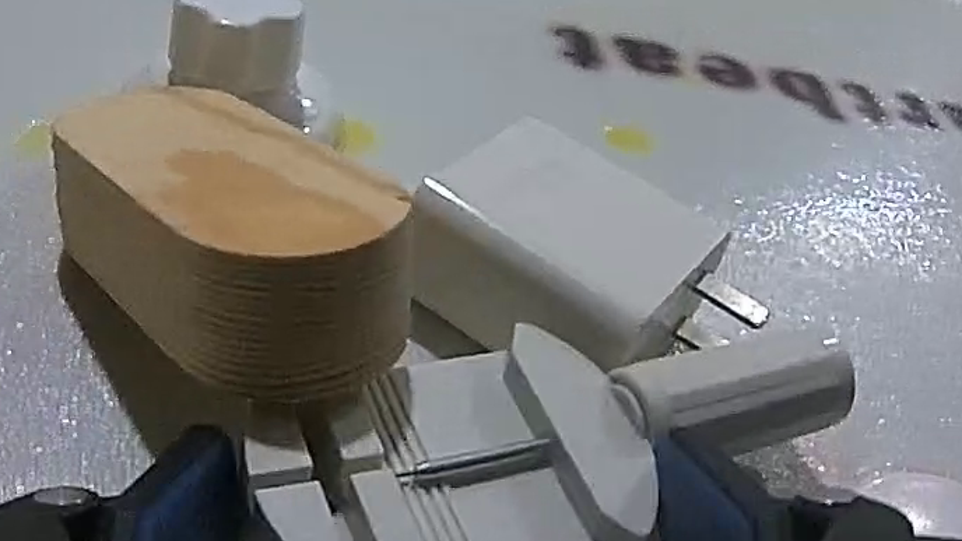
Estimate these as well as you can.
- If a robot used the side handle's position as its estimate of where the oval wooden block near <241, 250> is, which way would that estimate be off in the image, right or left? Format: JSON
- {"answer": "right"}
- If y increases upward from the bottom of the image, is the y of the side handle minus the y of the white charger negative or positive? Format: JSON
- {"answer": "negative"}
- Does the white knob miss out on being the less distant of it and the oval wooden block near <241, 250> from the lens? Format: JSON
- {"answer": "yes"}
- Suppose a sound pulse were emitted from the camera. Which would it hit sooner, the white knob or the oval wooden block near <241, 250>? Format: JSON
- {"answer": "the oval wooden block"}
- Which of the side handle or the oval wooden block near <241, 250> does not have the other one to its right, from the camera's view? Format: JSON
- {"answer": "the side handle"}
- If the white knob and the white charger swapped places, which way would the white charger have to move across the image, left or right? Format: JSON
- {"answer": "left"}
